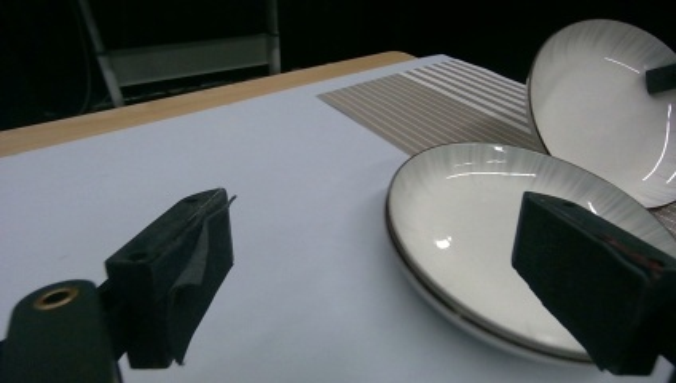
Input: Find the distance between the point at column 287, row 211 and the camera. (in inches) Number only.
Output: 10.7
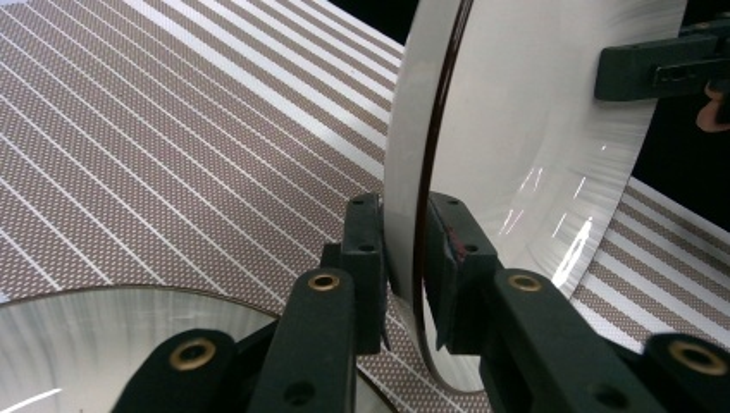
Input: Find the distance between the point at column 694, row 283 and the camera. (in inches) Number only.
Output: 8.6
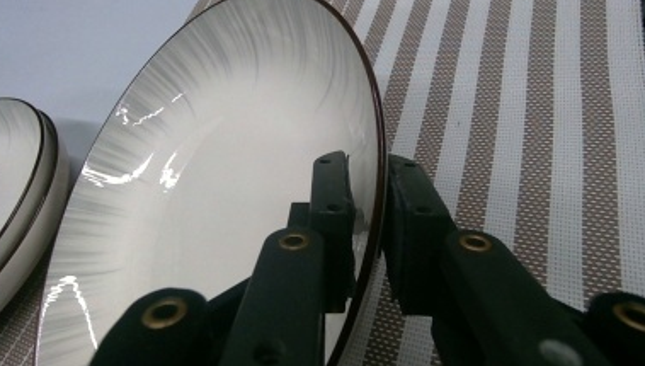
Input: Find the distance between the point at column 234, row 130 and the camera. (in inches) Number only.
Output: 6.8
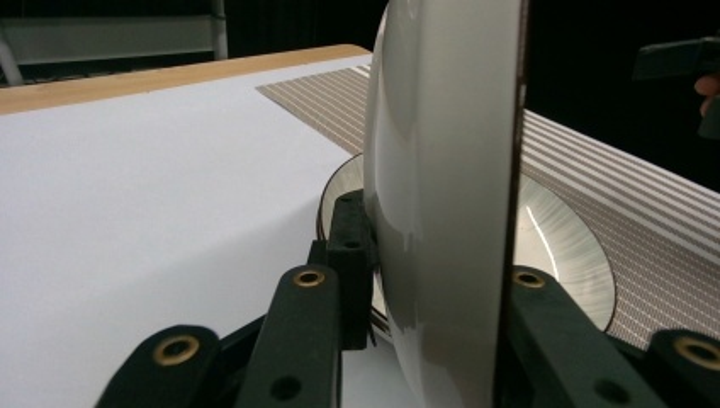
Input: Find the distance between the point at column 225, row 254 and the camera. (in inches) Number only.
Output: 9.0
